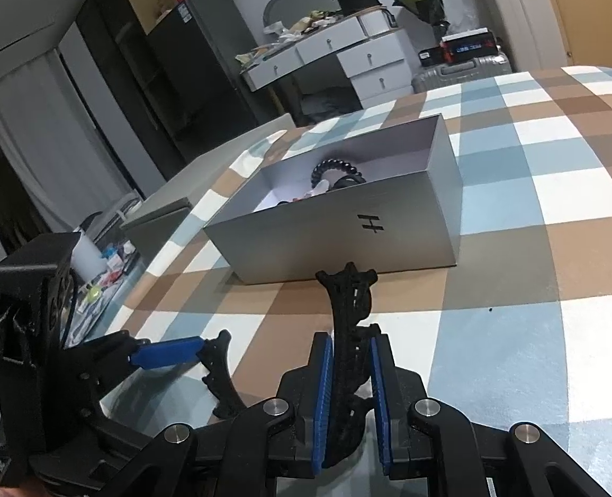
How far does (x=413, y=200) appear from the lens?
161mm

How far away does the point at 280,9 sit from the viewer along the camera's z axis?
1.784 metres

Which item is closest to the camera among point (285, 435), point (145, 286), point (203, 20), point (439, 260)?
point (285, 435)

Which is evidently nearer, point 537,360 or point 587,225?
point 537,360

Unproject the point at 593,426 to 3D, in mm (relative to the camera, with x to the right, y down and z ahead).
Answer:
(104, 67, 71)

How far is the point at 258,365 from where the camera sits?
195 mm

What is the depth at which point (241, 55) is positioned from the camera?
1.861m

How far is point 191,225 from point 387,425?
480mm

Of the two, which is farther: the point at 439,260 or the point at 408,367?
the point at 439,260

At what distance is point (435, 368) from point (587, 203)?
15.0cm

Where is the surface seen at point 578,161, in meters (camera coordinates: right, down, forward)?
(0.211, -0.073, 0.184)

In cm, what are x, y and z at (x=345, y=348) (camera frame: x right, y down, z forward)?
(1.4, 3.7, 11.7)

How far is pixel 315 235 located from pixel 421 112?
1.135ft

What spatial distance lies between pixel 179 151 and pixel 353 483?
2.831 metres

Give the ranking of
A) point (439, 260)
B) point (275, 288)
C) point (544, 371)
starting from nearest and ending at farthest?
point (544, 371)
point (439, 260)
point (275, 288)

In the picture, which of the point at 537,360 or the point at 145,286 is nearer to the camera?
the point at 537,360

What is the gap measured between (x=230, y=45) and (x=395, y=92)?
1155 millimetres

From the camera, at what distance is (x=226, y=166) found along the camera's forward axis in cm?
58.7

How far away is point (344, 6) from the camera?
1.407 m

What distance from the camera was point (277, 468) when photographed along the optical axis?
0.062 m

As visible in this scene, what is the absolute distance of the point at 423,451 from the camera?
61 millimetres

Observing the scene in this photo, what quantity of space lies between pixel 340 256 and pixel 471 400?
123 millimetres

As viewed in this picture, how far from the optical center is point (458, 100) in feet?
1.355
